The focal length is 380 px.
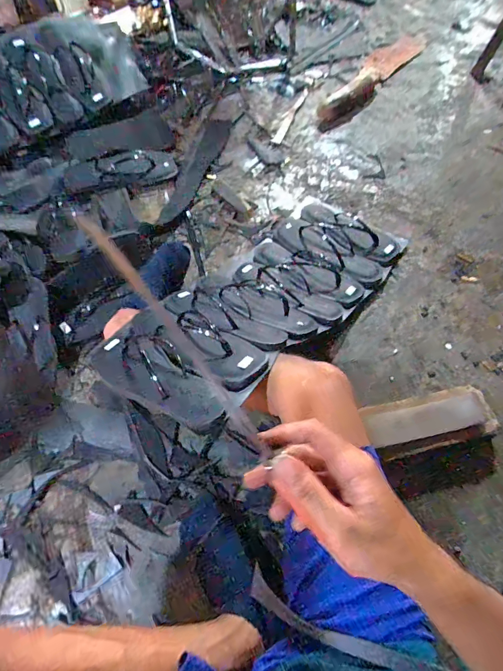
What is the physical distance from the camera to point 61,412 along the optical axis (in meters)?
0.67

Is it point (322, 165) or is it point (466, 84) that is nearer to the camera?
point (322, 165)

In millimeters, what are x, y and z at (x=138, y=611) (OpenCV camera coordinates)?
(-160, 389, 530)

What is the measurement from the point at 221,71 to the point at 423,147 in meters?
0.67

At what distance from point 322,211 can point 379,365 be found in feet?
1.35

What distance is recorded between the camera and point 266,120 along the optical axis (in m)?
1.12

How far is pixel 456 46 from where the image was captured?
4.364 feet

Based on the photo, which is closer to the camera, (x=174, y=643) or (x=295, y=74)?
(x=174, y=643)

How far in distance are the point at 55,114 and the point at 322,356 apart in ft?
2.88

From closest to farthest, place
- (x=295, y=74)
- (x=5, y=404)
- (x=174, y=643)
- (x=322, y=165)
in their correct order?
(x=174, y=643)
(x=5, y=404)
(x=322, y=165)
(x=295, y=74)

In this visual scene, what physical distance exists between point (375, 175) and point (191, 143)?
1.643ft

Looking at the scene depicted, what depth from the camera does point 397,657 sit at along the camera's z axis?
37.6 centimetres

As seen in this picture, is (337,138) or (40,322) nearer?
(40,322)

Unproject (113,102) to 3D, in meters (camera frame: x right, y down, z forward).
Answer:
(-0.363, -0.616, 0.993)

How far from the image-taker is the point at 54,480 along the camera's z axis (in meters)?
0.62

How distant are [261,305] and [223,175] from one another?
0.46 metres

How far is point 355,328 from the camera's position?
74.1 centimetres

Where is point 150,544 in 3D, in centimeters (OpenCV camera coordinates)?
(-15.2, 31.5, 56.6)

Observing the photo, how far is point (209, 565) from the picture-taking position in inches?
21.23

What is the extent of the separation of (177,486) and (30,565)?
0.787 feet

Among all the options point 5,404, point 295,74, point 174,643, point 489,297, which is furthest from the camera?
point 295,74

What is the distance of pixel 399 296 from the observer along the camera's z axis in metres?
0.79

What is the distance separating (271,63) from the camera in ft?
3.91
